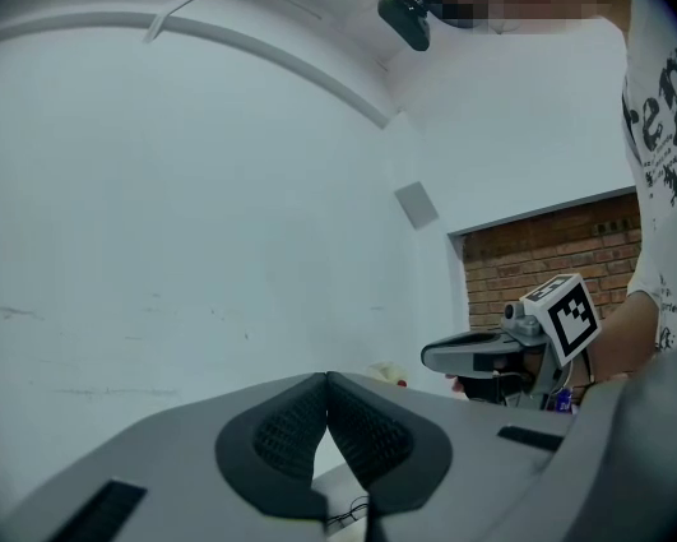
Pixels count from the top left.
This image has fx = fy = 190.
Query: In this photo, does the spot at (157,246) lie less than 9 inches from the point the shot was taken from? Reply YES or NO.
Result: NO
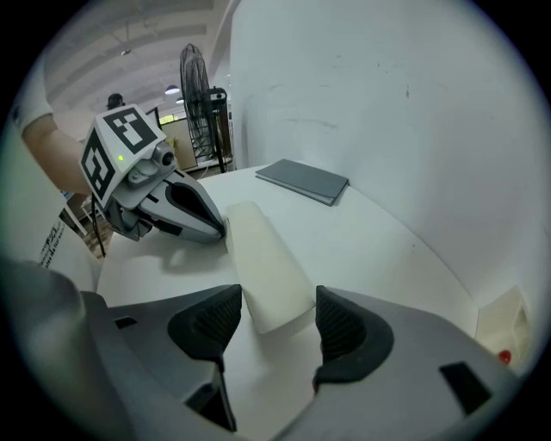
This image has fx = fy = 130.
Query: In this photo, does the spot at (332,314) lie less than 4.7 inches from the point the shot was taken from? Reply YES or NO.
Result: YES
